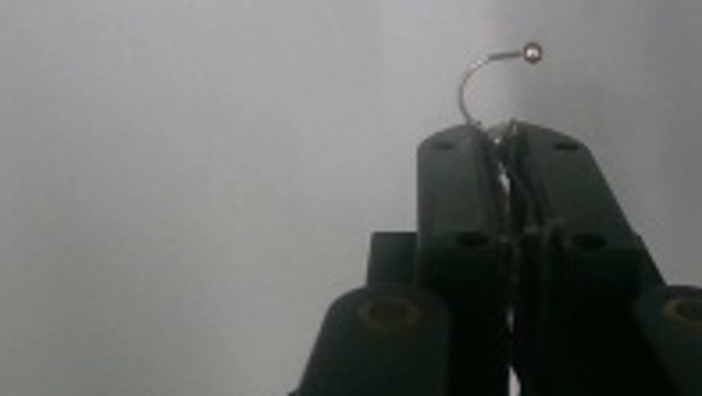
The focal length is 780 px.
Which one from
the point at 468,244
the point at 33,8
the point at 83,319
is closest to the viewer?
the point at 468,244

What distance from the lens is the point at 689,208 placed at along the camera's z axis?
0.15m

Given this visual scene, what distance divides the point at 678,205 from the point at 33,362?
143 millimetres

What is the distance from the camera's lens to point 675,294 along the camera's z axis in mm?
73

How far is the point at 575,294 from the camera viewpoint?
7.4cm

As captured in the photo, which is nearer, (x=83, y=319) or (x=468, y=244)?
(x=468, y=244)

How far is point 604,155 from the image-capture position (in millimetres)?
152

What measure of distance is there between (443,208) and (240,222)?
86mm

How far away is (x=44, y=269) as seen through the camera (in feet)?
0.56

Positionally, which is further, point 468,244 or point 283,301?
point 283,301

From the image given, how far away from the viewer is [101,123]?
0.16 meters

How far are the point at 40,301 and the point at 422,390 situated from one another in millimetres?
132

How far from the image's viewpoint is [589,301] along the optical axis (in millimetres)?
74

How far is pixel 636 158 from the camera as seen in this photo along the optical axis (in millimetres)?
152

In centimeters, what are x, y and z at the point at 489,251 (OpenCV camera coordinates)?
(1.4, 0.5, 7.6)

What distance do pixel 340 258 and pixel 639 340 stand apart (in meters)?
0.10

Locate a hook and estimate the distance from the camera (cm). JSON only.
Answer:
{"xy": [532, 55], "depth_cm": 14.6}

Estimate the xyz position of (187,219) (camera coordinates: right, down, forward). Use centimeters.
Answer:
(-3.3, 0.4, 16.4)
